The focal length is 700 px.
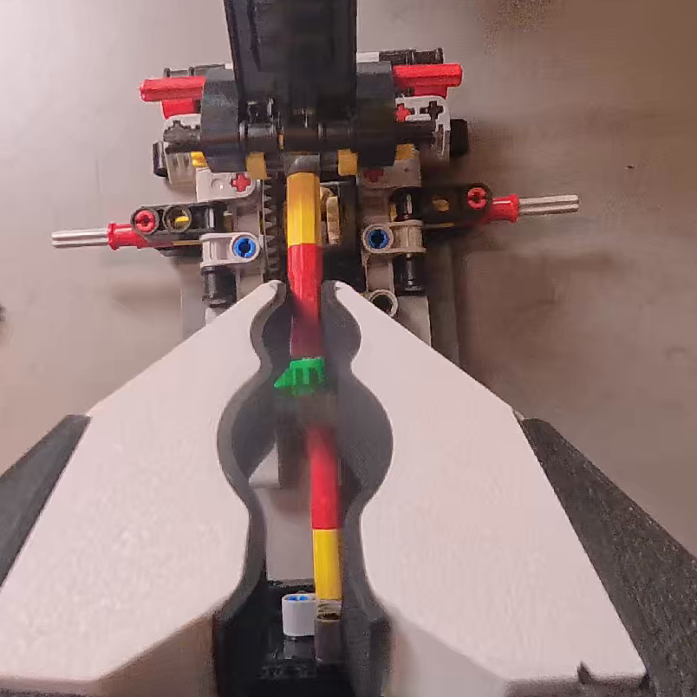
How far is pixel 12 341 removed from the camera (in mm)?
193

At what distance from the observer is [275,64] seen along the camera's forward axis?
13.3cm

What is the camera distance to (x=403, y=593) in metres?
0.072

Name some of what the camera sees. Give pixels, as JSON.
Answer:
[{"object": "Lego car chassis", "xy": [287, 217]}]

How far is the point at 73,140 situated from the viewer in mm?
198

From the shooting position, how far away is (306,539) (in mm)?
189

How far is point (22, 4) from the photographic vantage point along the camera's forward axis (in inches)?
7.95
